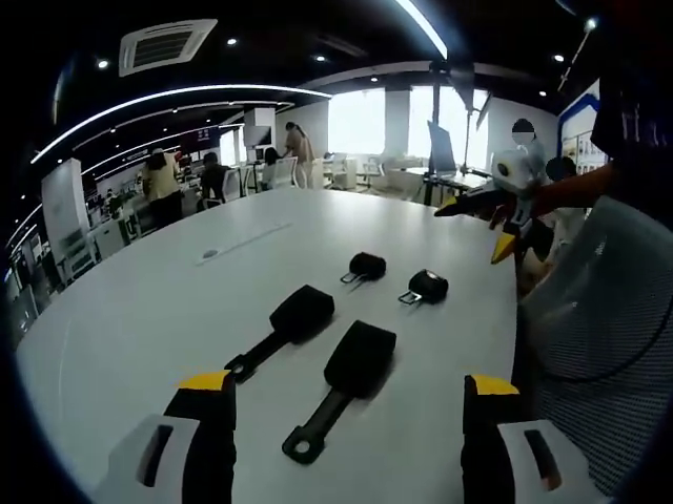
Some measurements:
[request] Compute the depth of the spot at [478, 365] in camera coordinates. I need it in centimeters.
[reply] 20.8 cm from the camera.
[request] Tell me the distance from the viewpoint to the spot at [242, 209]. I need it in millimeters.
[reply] 749 mm or so.
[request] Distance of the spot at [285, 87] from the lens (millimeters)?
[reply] Looks like 3790 mm.
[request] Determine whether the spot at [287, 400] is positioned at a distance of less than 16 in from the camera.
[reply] yes
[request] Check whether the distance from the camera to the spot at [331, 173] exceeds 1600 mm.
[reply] yes
